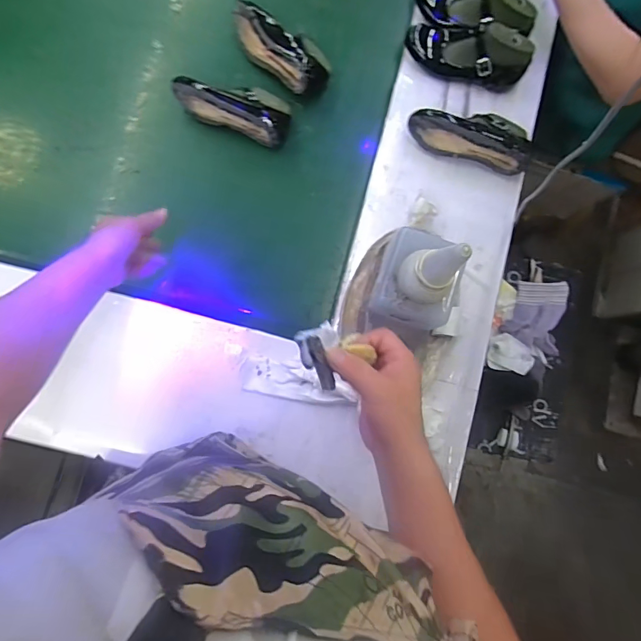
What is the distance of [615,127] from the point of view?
0.866 metres

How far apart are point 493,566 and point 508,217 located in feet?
4.154

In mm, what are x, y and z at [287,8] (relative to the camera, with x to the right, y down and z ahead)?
(-61, -587, 792)

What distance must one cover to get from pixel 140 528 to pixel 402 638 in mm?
161

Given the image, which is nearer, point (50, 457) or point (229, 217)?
point (229, 217)

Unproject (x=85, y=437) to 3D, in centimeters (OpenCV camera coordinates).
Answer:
(-34.9, 17.3, 62.4)

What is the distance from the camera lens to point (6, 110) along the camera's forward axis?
774 mm

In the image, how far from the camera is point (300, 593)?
0.231 meters

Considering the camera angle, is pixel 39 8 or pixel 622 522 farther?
pixel 622 522

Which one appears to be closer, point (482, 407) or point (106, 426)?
point (106, 426)

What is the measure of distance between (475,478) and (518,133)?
3.649ft

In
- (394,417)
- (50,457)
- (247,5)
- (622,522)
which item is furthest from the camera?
(622,522)

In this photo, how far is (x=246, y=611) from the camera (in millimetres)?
199

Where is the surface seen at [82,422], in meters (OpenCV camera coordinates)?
(-0.354, 0.152, 0.627)

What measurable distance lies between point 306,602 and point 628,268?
157.9cm

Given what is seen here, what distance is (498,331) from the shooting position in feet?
2.567

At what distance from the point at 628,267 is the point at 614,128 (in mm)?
698

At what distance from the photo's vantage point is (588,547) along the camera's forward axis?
1378 millimetres

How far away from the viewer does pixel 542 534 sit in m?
1.399

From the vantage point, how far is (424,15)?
71.8cm

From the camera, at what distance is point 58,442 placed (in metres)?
0.614

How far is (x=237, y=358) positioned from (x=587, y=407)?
4.331 ft

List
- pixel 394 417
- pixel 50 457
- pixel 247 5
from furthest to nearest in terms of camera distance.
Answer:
pixel 50 457 > pixel 247 5 > pixel 394 417
